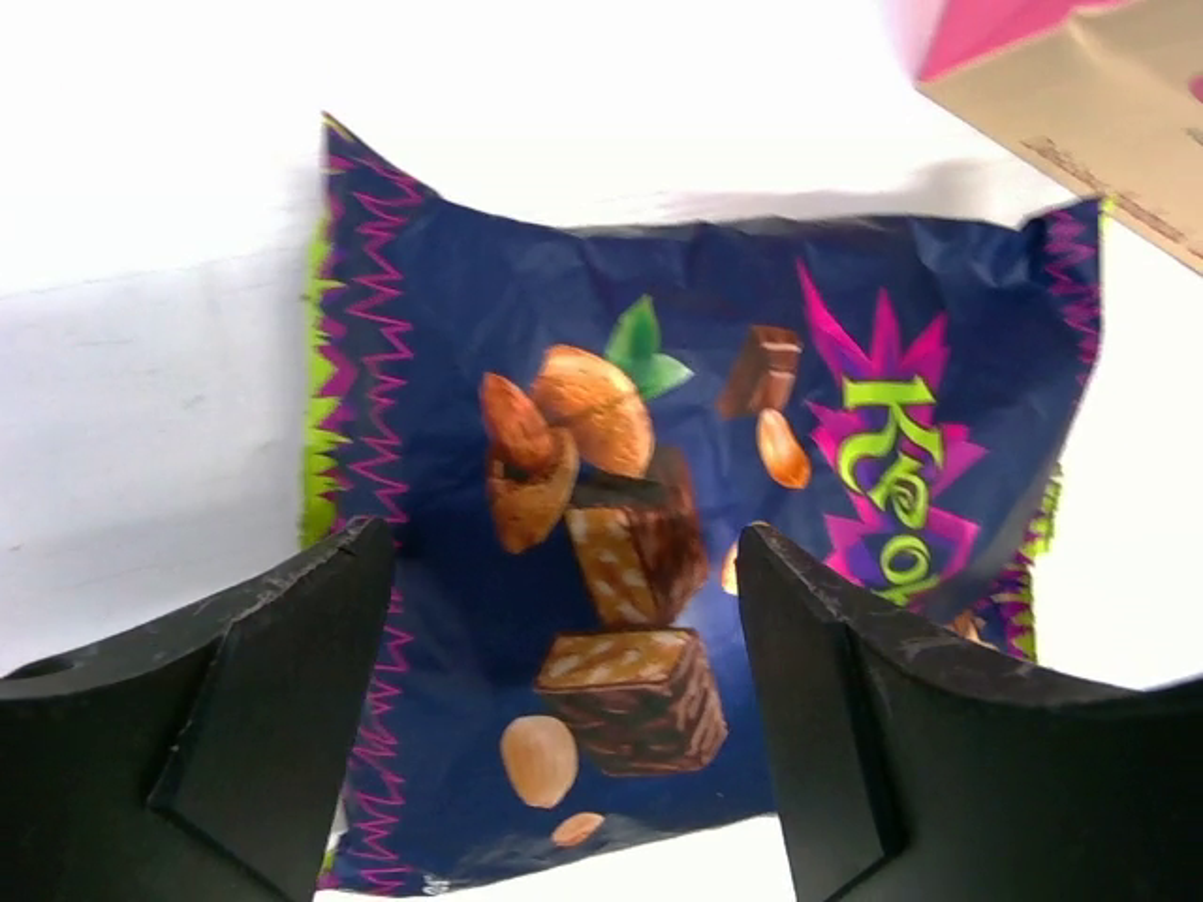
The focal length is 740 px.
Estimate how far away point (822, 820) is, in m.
0.10
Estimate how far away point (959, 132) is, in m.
0.24
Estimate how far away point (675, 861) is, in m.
0.25
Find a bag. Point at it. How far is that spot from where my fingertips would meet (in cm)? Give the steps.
Where the fingertips would meet: at (560, 541), depth ≈ 14.9 cm
Bag: at (566, 412), depth ≈ 15.0 cm
Forward = object depth - fingertip depth = 15.0 - 14.9 = 0.1 cm
Right of the fingertips ≈ 0.1 cm
Down from the fingertips ≈ -2.6 cm
Distance = sqrt(forward^2 + right^2 + down^2) = sqrt(0.1^2 + 0.1^2 + (-2.6)^2) = 2.6 cm
